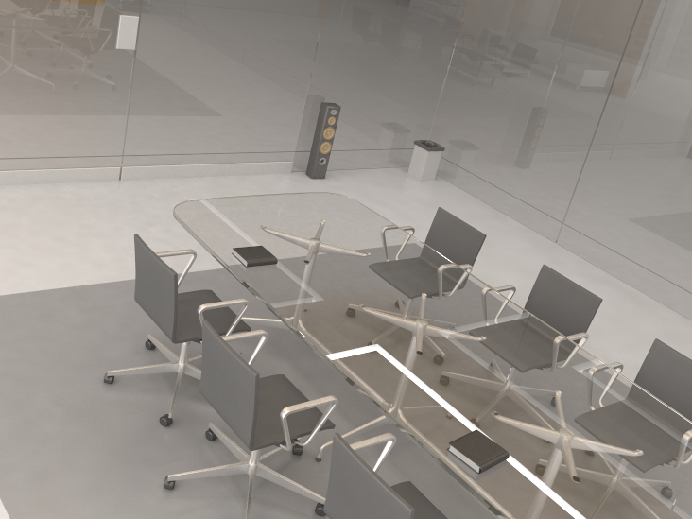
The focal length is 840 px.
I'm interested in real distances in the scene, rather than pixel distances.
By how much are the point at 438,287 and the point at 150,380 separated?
5.22 feet

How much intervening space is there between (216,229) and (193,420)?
1.03 metres

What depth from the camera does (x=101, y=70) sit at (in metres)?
6.20

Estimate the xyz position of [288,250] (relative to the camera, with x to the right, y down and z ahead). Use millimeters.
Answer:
(-308, -51, 4493)

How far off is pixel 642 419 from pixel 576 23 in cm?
453

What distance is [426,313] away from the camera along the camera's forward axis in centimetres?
418

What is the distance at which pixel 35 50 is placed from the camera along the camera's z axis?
5.83 meters

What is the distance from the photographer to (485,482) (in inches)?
121

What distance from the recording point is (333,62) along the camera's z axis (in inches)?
296

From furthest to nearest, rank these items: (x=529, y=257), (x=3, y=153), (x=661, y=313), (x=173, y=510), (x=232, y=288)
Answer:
(x=529, y=257) → (x=661, y=313) → (x=3, y=153) → (x=232, y=288) → (x=173, y=510)

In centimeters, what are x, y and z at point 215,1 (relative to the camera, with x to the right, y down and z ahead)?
(-103, -203, 651)

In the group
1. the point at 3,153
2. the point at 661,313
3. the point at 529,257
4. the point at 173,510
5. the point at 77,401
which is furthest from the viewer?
the point at 529,257

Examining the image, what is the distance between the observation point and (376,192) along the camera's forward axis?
25.7ft

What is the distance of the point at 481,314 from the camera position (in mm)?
4315

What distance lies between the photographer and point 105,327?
4733 mm

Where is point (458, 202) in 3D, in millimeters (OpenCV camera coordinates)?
(1087, -547, 8097)

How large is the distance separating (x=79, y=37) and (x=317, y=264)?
287 cm

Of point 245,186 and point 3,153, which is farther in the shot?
point 245,186

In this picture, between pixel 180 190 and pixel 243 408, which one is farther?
pixel 180 190

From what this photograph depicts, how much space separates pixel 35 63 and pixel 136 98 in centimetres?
85

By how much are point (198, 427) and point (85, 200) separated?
274 cm

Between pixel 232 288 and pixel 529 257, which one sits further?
pixel 529 257

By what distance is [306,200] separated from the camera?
521cm
